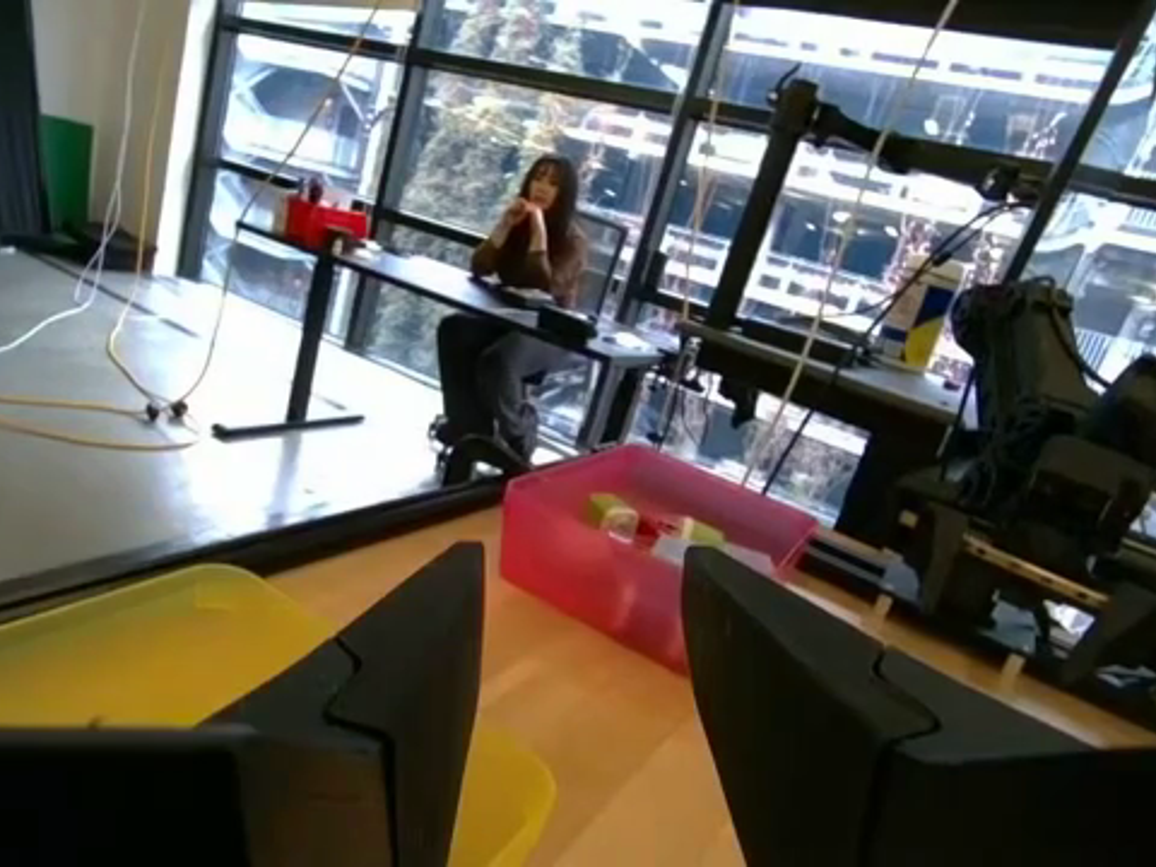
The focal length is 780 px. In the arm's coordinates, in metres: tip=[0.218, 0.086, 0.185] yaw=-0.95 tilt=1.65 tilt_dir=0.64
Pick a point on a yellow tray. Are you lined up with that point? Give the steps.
Yellow tray: at (143, 663)
Where the gripper would land if lowered vertically: below the picture
Offset right in the picture ≈ -0.120 m
Offset up in the picture ≈ 0.192 m
Picture right, in the arm's axes = (cos(yaw), sin(yaw)) = (cos(-0.95), sin(-0.95)) = (0.582, -0.813)
Picture up, in the arm's axes = (-sin(yaw), cos(yaw)) = (0.813, 0.582)
Move = offset right · picture right + offset up · picture up = -0.120 · (0.582, -0.813) + 0.192 · (0.813, 0.582) = (0.086, 0.209) m
New position = tip + move = (0.218, 0.086) + (0.086, 0.209) = (0.304, 0.295) m
Length of the move = √(0.086² + 0.209²) = 0.226 m
Lined up (within 0.02 m)? 0.226 ≥ 0.02, so no
